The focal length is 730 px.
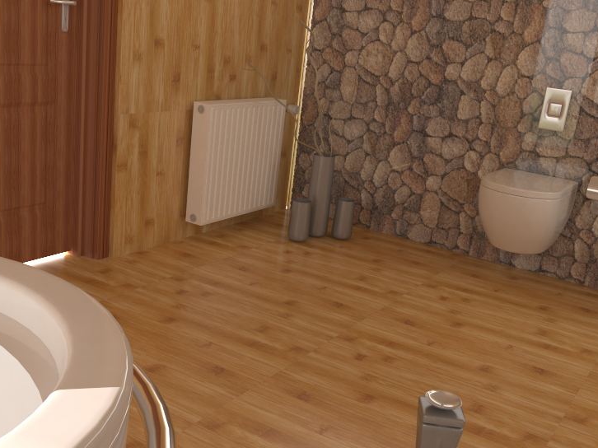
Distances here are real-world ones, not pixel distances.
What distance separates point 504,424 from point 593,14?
2.13 metres

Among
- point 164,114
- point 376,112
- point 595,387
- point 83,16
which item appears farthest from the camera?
point 376,112

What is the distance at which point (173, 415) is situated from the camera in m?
2.08

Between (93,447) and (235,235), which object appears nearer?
(93,447)

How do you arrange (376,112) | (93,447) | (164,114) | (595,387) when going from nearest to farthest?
(93,447) < (595,387) < (164,114) < (376,112)

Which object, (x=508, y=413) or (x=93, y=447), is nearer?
(x=93, y=447)

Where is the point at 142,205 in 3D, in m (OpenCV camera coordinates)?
(-0.73, -0.09, 3.40)

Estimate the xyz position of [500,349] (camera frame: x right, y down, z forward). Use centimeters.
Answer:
(77, 48, 283)

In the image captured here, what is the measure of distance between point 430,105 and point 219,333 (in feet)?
6.36

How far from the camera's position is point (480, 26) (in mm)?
3762

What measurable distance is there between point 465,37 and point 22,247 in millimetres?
2401

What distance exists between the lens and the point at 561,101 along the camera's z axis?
11.8 feet

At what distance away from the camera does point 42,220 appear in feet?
10.2

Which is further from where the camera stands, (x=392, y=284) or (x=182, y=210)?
(x=182, y=210)

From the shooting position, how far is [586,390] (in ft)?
8.42

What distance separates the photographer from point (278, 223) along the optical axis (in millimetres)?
4205

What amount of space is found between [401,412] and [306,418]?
0.32 meters

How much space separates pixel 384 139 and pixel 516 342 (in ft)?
5.20

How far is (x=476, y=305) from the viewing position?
3.27 m

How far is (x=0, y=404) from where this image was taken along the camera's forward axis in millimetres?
1124

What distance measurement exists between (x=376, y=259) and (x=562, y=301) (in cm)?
90

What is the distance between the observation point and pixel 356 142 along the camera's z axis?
166 inches

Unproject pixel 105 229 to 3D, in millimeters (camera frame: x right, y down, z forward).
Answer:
(-875, 24, 3260)
